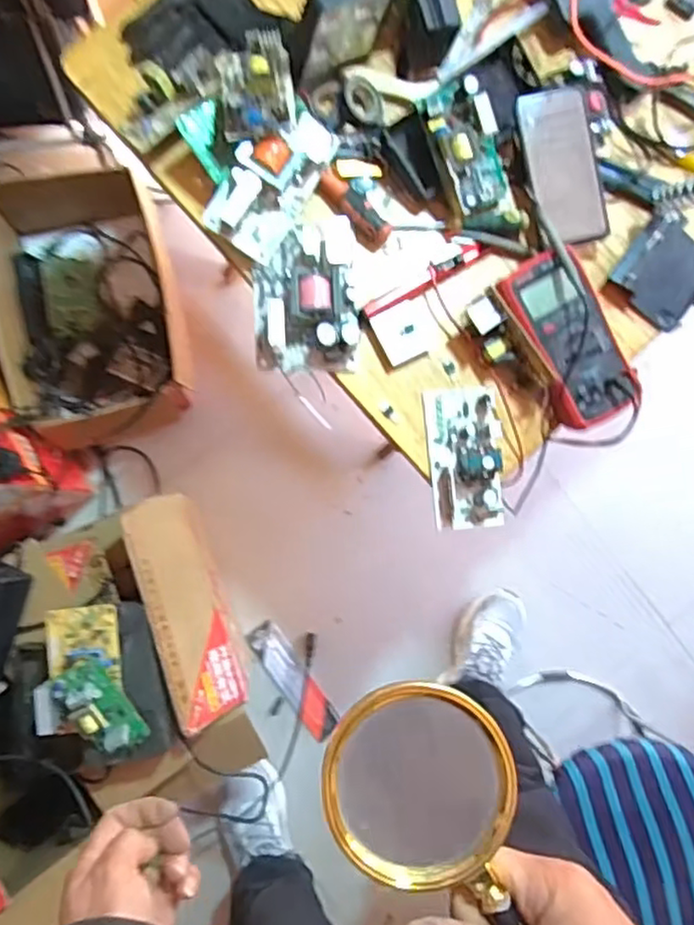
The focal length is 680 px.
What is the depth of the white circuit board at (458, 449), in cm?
71.0
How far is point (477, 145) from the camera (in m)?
0.70
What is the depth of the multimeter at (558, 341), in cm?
71.3
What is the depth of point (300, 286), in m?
0.69
